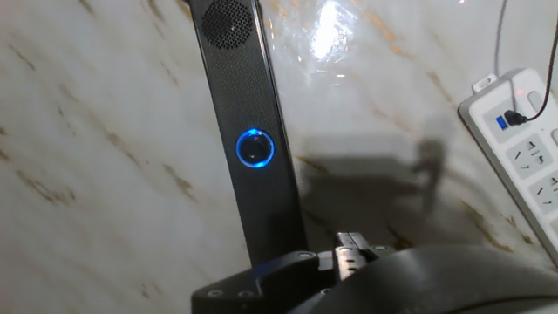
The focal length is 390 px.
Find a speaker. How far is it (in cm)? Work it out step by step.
Location: (227, 18)
Endpoints: (220, 133), (281, 118)
Span in pixels = √((281 - 220)² + (133 - 118)²) = 63 px
Actual span ≈ 5.9 cm
Distance = focal length × actual span / span in pixels = 390 × 5.9 / 63 = 36.5 cm
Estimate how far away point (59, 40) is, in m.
0.427
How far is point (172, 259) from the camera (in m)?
0.460
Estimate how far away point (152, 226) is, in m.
0.455
